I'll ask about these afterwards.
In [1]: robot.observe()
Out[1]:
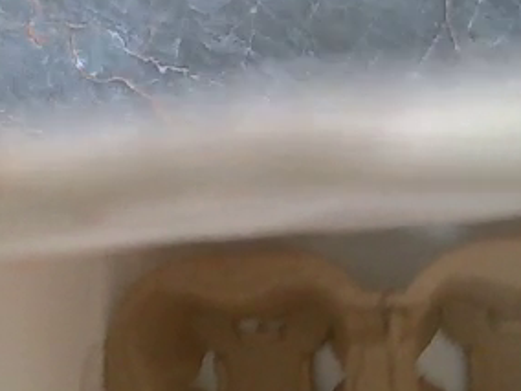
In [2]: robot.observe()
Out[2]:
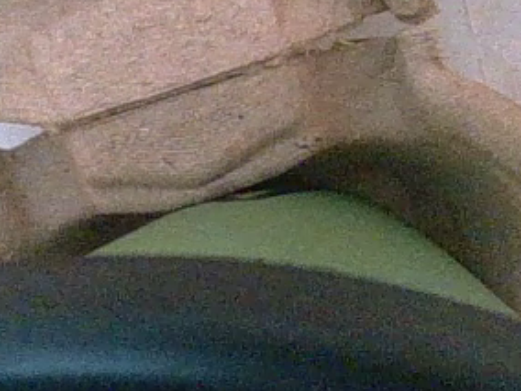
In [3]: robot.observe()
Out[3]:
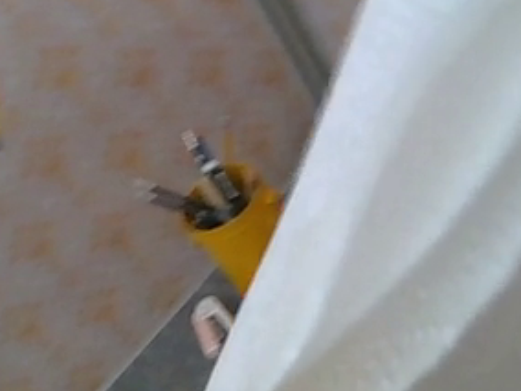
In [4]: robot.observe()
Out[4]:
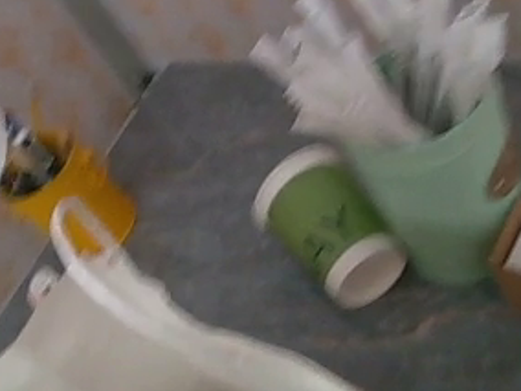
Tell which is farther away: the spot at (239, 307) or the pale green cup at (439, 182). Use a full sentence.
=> Depth comparison of the spot at (239, 307) and the pale green cup at (439, 182): the farther is the spot at (239, 307).
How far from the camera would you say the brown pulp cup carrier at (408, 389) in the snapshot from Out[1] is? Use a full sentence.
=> The distance between the lens and the brown pulp cup carrier at (408, 389) in the snapshot from Out[1] is 25.8cm.
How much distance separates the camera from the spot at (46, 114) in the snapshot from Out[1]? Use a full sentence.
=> Along the camera's viewing axis, the spot at (46, 114) in the snapshot from Out[1] is 32.8cm out.
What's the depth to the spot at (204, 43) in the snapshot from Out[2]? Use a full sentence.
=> The camera is separated from the spot at (204, 43) in the snapshot from Out[2] by 9.5cm.
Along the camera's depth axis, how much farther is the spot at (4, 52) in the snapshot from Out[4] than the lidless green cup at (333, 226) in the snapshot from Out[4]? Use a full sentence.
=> Subtracting the depth of the lidless green cup at (333, 226) in the snapshot from Out[4] from that of the spot at (4, 52) in the snapshot from Out[4] gives 26.4cm.
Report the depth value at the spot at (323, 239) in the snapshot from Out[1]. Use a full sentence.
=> Looking through the camera, the spot at (323, 239) in the snapshot from Out[1] is about 29.7cm away.
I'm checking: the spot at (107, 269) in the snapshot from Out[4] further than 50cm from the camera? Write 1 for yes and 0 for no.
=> 0
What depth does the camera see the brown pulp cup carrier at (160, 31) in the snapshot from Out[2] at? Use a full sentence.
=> As far as I can tell, the brown pulp cup carrier at (160, 31) in the snapshot from Out[2] is 9.5cm from the camera.
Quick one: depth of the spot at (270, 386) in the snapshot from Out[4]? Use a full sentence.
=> Along the camera's viewing axis, the spot at (270, 386) in the snapshot from Out[4] is 29.7cm out.
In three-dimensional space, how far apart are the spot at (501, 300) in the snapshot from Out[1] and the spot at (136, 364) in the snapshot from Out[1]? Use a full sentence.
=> The straight-line distance between the spot at (501, 300) in the snapshot from Out[1] and the spot at (136, 364) in the snapshot from Out[1] is 13.5cm.
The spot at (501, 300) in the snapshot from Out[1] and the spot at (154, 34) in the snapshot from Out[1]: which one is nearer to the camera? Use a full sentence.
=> Between the spot at (501, 300) in the snapshot from Out[1] and the spot at (154, 34) in the snapshot from Out[1], the lens is nearest to the spot at (501, 300) in the snapshot from Out[1].
